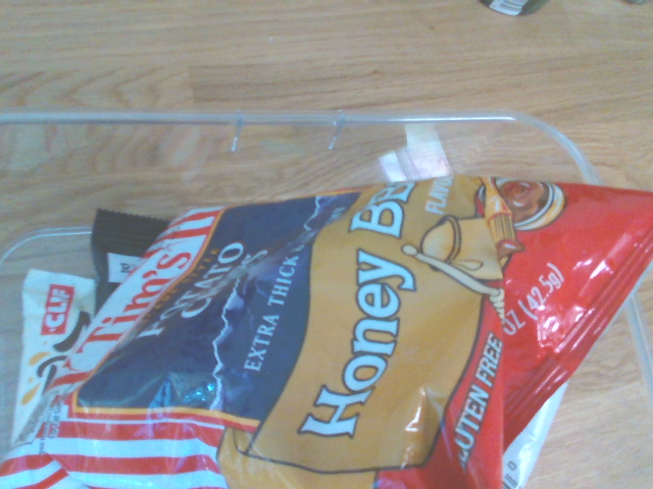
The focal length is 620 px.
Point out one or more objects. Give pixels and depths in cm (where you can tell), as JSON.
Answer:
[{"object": "chip bag", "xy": [337, 337]}, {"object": "container", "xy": [195, 122], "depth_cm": 28.9}]

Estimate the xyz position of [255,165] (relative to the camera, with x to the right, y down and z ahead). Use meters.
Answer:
(-0.034, -0.038, 0.294)

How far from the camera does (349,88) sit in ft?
1.051

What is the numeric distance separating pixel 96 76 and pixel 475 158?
19.4 cm

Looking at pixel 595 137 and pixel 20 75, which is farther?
pixel 595 137

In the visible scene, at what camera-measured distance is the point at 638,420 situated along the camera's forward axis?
0.318m

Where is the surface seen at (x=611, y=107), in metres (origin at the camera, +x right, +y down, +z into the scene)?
(0.171, -0.083, 0.374)

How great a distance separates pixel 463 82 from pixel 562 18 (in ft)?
0.305

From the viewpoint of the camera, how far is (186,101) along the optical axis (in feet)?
0.955

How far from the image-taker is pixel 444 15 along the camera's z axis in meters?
0.353

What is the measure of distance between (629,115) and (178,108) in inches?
10.50

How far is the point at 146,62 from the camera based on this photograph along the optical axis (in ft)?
0.951

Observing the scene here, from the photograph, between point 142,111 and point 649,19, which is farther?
point 649,19

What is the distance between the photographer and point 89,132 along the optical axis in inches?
10.80

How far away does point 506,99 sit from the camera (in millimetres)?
351

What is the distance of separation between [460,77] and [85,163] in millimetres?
203

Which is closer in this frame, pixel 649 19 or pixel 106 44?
pixel 106 44

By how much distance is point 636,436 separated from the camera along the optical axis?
315mm
